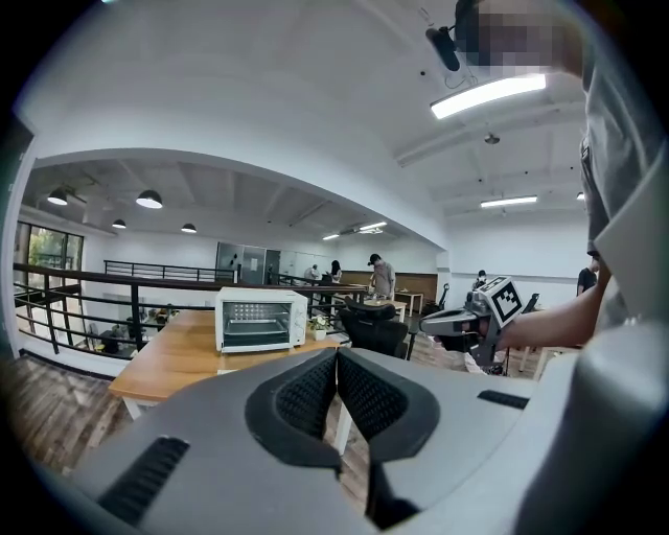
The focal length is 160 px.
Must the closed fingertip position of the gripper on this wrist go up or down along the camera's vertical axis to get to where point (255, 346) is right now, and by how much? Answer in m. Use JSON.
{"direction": "down", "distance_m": 0.321}

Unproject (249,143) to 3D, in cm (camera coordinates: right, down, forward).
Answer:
(-88.1, -132.5, 129.1)

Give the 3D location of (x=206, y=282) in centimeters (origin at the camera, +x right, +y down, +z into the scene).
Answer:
(-115.7, 13.0, 121.7)

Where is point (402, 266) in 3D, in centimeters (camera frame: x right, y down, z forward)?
(245.5, -5.4, 522.1)

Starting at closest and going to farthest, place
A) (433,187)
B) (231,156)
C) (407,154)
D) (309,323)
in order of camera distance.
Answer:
(309,323) < (231,156) < (407,154) < (433,187)

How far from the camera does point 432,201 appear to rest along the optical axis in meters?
3.573

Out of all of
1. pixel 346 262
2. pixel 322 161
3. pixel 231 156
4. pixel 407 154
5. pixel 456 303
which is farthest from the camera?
pixel 346 262

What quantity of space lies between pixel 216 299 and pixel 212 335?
0.344 metres

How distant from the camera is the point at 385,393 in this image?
63 mm

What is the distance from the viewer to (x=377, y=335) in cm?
102.3

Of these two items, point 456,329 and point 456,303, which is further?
point 456,303

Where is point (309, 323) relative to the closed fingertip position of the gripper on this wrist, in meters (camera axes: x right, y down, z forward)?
(-0.147, 0.283, 0.818)

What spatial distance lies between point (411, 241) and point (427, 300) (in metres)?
2.026

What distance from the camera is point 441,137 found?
1.766m

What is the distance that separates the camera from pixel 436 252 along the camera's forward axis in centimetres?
431.7

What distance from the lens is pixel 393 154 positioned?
257.6 centimetres

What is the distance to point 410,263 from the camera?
5036mm

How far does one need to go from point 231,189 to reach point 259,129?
3490 millimetres

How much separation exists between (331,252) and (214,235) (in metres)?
4.538

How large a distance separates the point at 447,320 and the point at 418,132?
10.301 ft

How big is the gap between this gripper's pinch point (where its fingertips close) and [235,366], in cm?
66.9

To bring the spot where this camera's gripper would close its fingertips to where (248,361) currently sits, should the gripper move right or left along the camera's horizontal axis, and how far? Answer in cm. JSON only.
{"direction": "left", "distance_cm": 37.2}

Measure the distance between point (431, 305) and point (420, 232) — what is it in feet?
7.238

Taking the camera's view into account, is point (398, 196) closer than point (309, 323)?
No

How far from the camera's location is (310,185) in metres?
1.739

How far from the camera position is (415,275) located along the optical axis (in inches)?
196.46

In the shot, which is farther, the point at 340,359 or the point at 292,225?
the point at 292,225
